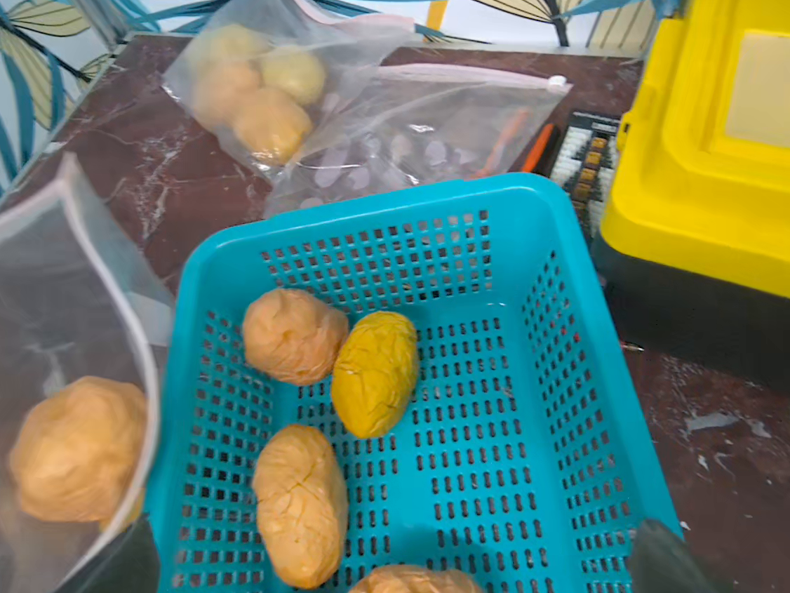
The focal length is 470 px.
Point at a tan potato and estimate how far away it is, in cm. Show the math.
Location: (297, 477)
Opposite edges: (257, 511), (347, 501)
Apparent size = sqrt((347 - 257)^2 + (511 - 501)^2) = 91 px
Real size: about 5.5 cm
Depth = focal length * real size / apparent size = 470 * 5.5 / 91 = 28.4 cm
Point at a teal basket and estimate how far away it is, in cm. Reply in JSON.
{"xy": [511, 483], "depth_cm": 32.9}
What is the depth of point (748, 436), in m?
0.312
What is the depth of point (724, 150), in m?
0.209
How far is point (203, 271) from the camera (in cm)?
33.1
